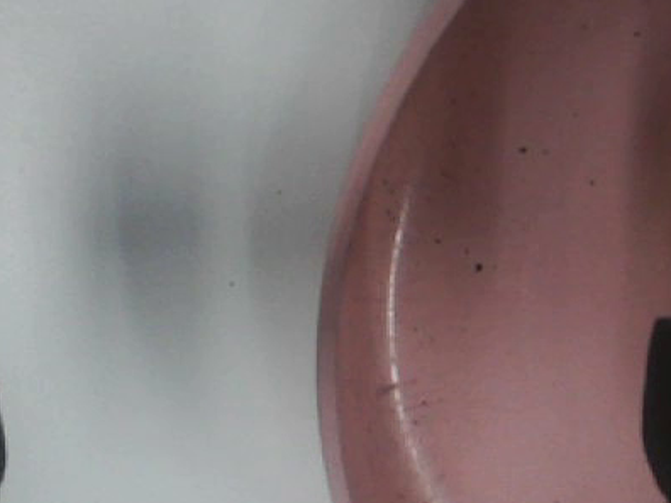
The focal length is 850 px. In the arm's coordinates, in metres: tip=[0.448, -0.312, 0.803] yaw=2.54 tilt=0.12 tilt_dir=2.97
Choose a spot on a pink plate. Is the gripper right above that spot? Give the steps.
Pink plate: at (597, 126)
Spot straight below the gripper: (282, 276)
Error right in the picture ≈ 0.056 m
Error up in the picture ≈ 0.028 m
Picture right, in the arm's axes = (cos(yaw), sin(yaw)) = (cos(2.54), sin(2.54)) = (-0.824, 0.566)
Picture up, in the arm's axes = (-sin(yaw), cos(yaw)) = (-0.566, -0.824)
Move = error right × picture right + error up × picture up = 0.056 × (-0.824, 0.566) + 0.028 × (-0.566, -0.824) = (-0.062, 0.009) m
New position = tip + move = (0.448, -0.312) + (-0.062, 0.009) = (0.386, -0.303) m
Length of the move = √((-0.062)² + 0.009²) = 0.063 m
Lined up (within 0.02 m)? 0.063 ≥ 0.02, so no
